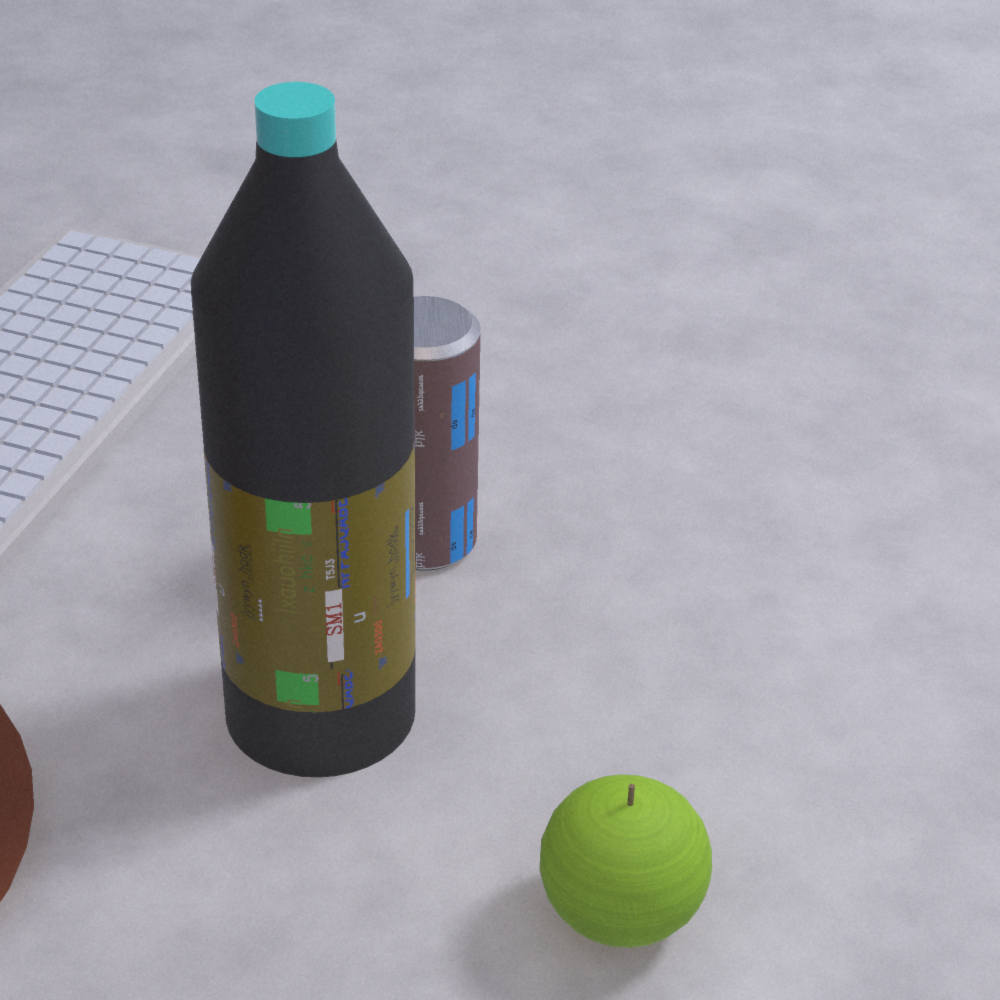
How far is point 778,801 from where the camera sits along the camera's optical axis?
0.926m

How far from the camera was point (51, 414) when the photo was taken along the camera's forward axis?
3.675 ft

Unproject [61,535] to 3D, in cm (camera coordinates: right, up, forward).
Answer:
(-22.4, -1.8, 106.5)

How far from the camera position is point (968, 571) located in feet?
3.470

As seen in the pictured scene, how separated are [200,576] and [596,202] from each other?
1.441 feet

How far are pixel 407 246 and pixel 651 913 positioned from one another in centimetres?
58.7

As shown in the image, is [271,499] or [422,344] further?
[422,344]

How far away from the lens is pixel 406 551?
88.9 cm

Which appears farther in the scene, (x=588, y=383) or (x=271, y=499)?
(x=588, y=383)

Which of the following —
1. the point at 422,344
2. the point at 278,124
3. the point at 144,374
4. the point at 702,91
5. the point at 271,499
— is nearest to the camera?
the point at 278,124

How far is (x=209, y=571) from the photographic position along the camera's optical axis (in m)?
1.045

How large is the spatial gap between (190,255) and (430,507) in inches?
12.68

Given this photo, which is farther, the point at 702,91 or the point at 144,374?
the point at 702,91

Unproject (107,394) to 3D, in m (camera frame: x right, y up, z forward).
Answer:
(-0.214, 0.057, 1.136)

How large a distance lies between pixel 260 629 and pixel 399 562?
66mm

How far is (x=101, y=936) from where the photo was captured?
0.857 meters

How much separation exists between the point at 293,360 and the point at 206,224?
1.788 feet

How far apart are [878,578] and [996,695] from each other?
0.096 meters

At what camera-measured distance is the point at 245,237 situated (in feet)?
2.593

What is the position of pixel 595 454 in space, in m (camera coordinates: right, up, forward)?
(0.052, 0.025, 1.130)

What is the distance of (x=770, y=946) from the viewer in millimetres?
861

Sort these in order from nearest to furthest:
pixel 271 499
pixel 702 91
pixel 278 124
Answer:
pixel 278 124
pixel 271 499
pixel 702 91

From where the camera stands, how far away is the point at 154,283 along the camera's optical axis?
4.046 feet
